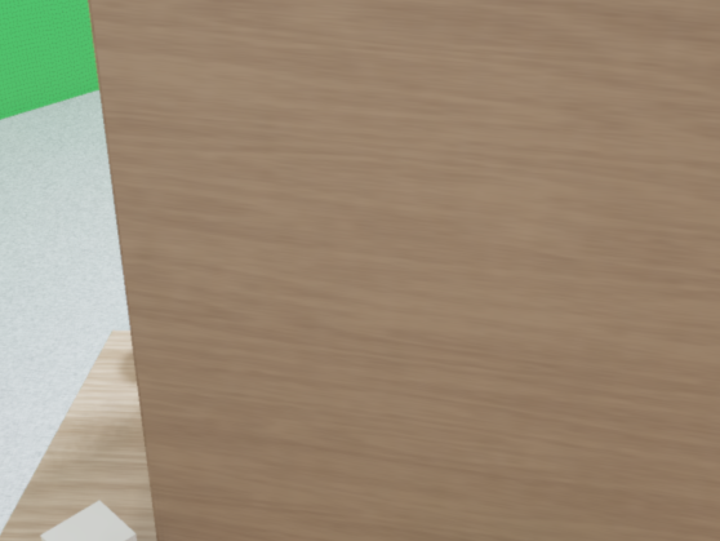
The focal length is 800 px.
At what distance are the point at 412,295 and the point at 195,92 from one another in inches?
5.78

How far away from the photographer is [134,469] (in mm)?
632

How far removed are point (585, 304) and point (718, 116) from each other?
0.11m

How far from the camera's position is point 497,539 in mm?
483

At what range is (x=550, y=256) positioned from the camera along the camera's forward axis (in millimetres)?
389

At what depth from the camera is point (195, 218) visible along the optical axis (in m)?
0.42

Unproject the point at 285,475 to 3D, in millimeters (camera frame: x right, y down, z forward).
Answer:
(-45, 125, 491)

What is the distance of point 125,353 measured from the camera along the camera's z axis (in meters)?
0.77

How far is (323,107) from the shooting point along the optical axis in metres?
0.38

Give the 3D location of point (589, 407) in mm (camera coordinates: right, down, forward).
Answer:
(122, 73, 426)

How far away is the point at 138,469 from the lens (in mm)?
632

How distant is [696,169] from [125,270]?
29.5 cm

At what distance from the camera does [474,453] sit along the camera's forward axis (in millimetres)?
455

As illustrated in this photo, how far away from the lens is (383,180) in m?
0.39

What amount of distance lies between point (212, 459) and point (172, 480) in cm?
3.7

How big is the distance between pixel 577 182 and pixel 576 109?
3.5 centimetres

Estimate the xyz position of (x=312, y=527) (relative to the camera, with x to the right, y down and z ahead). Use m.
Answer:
(-0.030, 0.162, 0.508)
